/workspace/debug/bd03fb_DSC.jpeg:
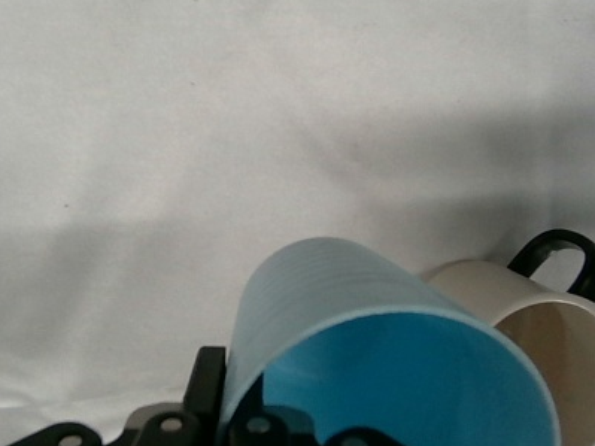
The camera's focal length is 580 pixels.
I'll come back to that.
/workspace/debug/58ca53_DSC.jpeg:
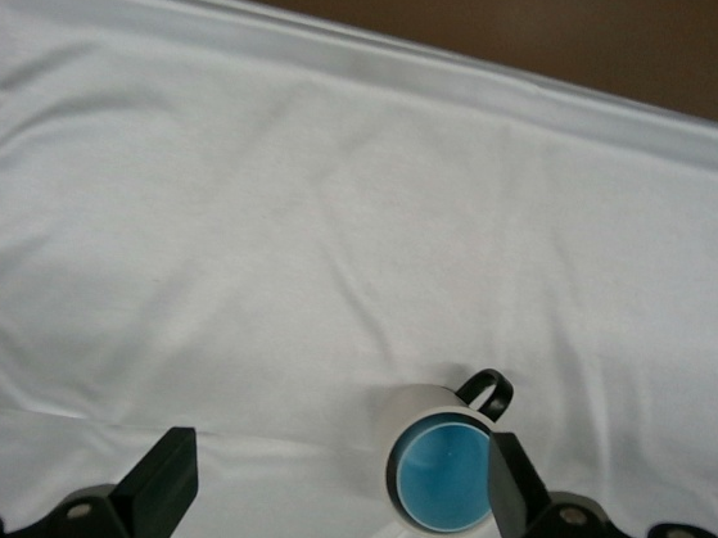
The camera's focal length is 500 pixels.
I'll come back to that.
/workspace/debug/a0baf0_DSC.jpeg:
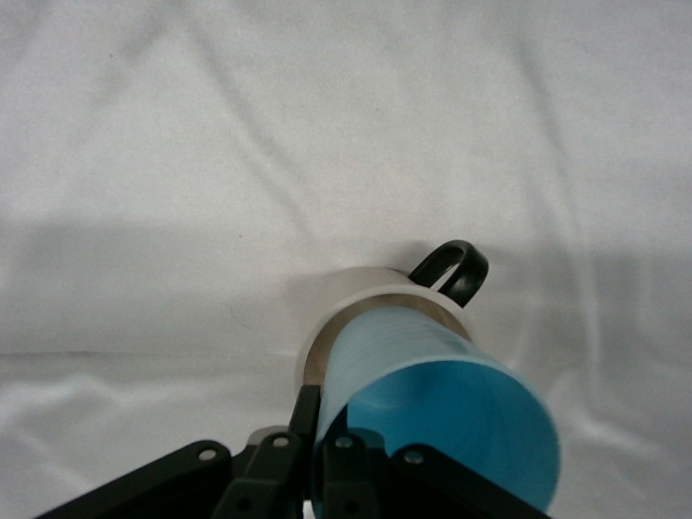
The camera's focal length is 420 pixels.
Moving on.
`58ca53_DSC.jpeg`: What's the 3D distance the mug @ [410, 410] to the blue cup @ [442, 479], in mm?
53mm
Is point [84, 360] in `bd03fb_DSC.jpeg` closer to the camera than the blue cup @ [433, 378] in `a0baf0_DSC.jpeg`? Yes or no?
no
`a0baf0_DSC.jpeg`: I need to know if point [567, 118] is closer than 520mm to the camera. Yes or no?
yes
